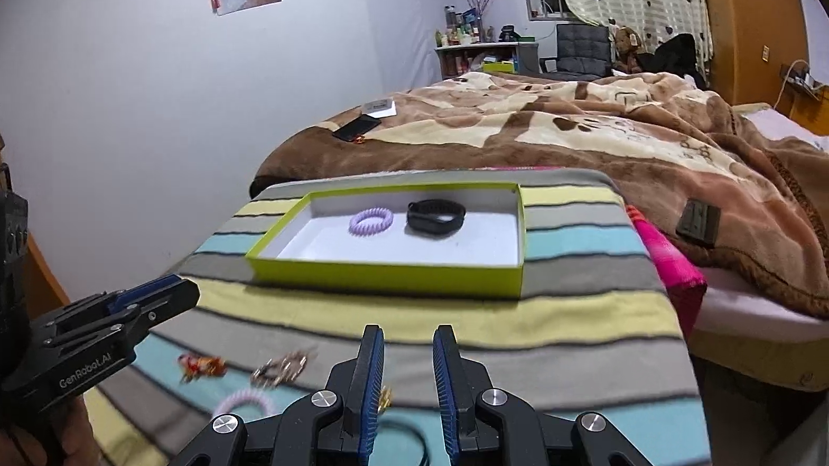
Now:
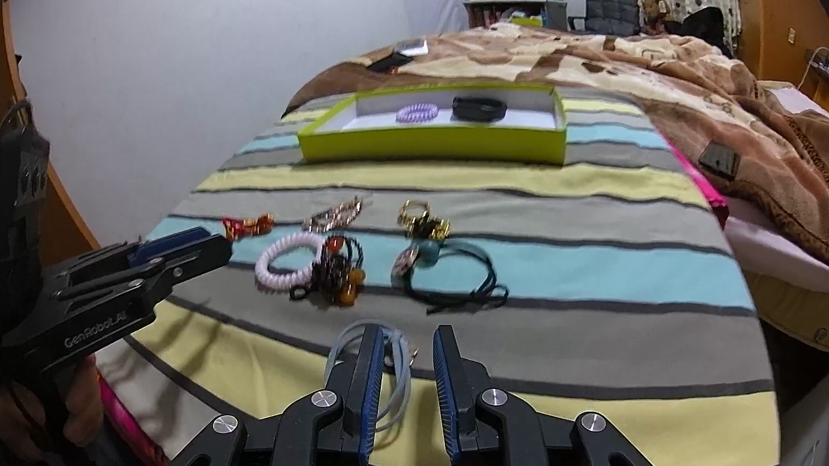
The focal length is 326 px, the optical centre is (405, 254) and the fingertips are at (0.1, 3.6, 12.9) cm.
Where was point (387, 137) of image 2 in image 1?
[335, 271]
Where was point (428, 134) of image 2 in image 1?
[375, 272]
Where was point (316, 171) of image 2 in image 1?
[267, 297]
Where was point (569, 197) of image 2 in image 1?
[522, 350]
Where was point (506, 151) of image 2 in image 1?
[459, 289]
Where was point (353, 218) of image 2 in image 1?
[298, 374]
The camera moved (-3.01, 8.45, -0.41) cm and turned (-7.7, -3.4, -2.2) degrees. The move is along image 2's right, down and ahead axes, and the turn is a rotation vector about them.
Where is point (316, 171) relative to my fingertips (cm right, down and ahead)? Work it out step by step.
Match in image 1: (267, 297)
Lens distortion: too large to triangulate
Depth: about 32.3 cm
Right of the camera: about -9.3 cm
Down from the camera: about -8.6 cm
Offset = (right, down, depth) - fingertips = (-9.3, -8.6, 32.3) - (0.1, 3.6, 12.9) = (-9.4, -12.2, 19.4) cm
Between the fingers? no
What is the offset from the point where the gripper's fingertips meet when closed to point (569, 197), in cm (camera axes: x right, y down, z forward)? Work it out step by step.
Match in image 1: (522, 350)
Lens distortion: too large to triangulate
Depth: about 21.7 cm
Right of the camera: about 12.1 cm
Down from the camera: about -4.2 cm
Offset = (right, down, depth) - fingertips = (12.1, -4.2, 21.7) - (0.1, 3.6, 12.9) = (12.0, -7.8, 8.8) cm
Between the fingers? no
